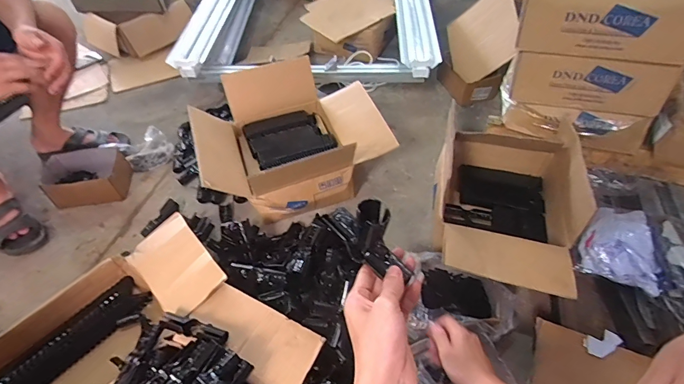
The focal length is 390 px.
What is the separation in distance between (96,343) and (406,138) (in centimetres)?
98.1

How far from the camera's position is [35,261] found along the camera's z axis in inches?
39.06

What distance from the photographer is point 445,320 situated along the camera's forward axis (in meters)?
0.658

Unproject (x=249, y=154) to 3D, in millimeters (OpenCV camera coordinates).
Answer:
(-262, -107, 1090)

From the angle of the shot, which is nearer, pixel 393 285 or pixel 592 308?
pixel 393 285

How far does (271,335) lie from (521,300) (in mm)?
579

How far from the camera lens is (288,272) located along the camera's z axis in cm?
80.2

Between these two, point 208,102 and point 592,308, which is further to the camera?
point 208,102

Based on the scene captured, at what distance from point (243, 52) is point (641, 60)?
1345 mm

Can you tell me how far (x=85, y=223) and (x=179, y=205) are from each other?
0.844 feet

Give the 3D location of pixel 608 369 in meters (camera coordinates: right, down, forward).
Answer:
(0.536, 0.358, 0.778)

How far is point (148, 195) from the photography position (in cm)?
110.1

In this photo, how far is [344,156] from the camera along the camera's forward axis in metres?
0.932

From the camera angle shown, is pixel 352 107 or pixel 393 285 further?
pixel 352 107

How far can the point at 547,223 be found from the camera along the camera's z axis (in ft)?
3.301

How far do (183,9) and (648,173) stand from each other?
1.733 meters

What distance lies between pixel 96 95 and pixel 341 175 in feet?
3.453

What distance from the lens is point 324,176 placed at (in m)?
0.989

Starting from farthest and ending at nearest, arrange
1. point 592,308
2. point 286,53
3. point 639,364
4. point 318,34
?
point 286,53 → point 318,34 → point 592,308 → point 639,364

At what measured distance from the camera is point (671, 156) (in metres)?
0.944

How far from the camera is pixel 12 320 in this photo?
0.894 meters

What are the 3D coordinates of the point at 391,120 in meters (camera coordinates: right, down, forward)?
(0.166, -0.240, 1.288)

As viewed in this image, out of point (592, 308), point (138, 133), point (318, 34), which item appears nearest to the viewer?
point (592, 308)
